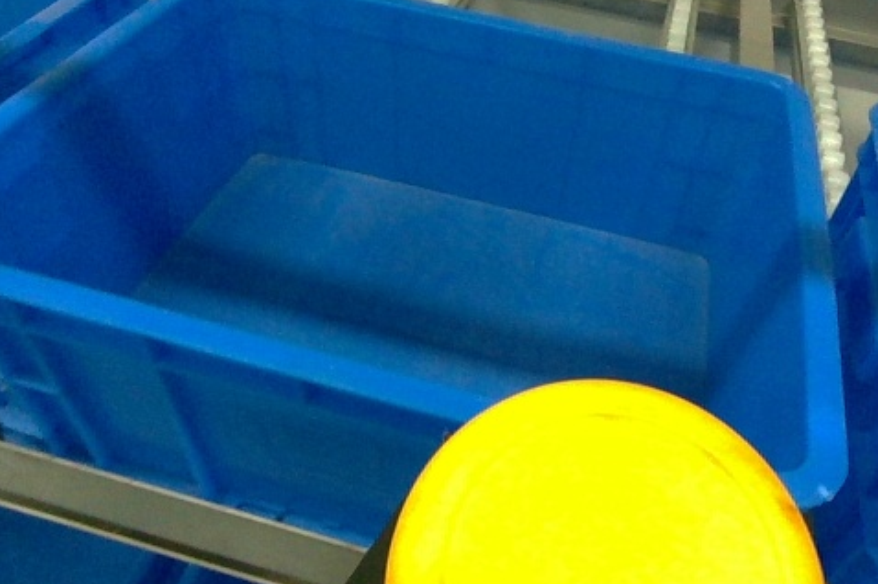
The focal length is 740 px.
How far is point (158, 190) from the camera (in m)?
0.503
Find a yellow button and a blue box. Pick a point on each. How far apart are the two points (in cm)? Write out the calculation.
Yellow button: pixel (605, 564), depth ~ 6.5 cm
Blue box: pixel (303, 219), depth ~ 57.0 cm
Difference across the image ~ 18.2 cm
Depth difference = 57.0 - 6.5 = 50.5 cm
Total distance = sqrt(difference across the image**2 + depth difference**2) = sqrt(18.2**2 + 50.5**2) = 53.7 cm
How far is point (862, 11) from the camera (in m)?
1.005
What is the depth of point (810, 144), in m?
0.432
